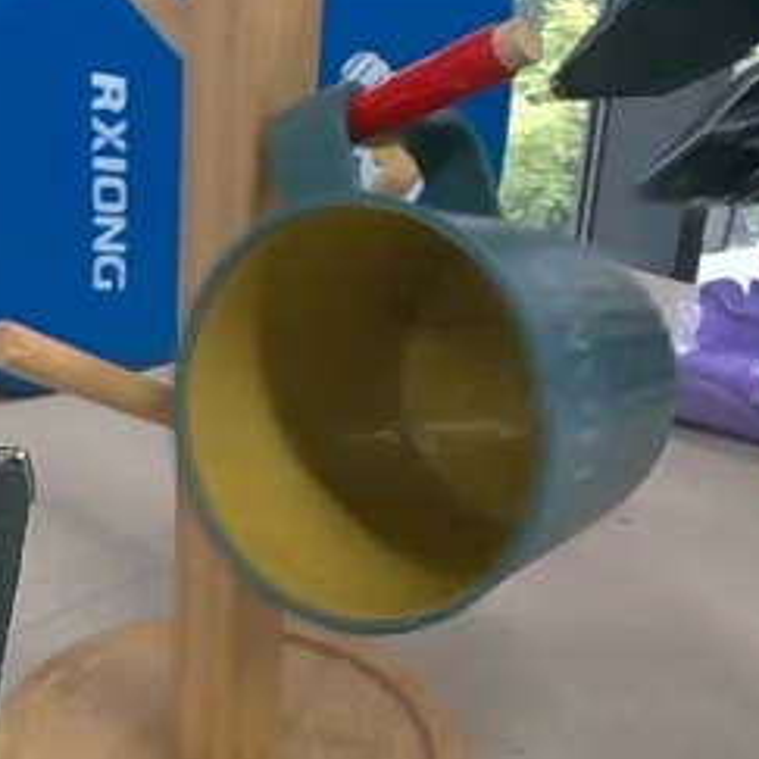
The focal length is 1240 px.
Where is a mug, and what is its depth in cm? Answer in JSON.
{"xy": [423, 391], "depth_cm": 29.1}
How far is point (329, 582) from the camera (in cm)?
25.0
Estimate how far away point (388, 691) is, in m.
0.339
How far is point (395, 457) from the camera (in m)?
0.288
